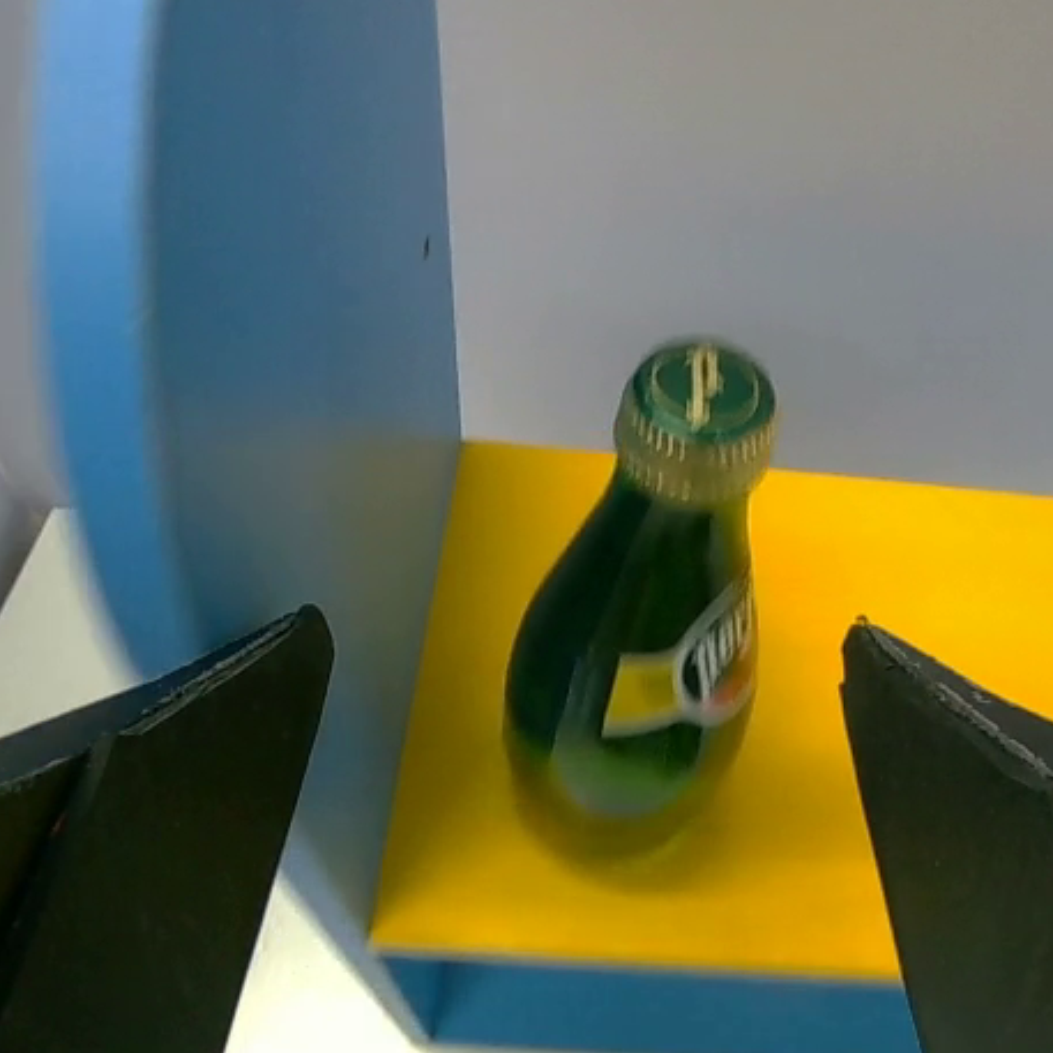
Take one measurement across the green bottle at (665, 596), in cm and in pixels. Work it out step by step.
Physical span ≈ 5.0 cm
Edge pixels: (541, 588), (754, 603)
Span in pixels = √((754 - 541)² + (603 - 588)²) = 214 px
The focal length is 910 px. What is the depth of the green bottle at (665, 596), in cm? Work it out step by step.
Depth = focal length × physical span / span in pixels = 910 × 5.0 / 214 = 21.3 cm
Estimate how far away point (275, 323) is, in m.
0.144
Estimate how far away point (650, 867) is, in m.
0.282
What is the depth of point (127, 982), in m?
0.091
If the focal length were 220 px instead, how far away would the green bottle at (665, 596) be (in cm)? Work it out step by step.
Depth = focal length × physical span / span in pixels = 220 × 5.0 / 214 = 5.1 cm
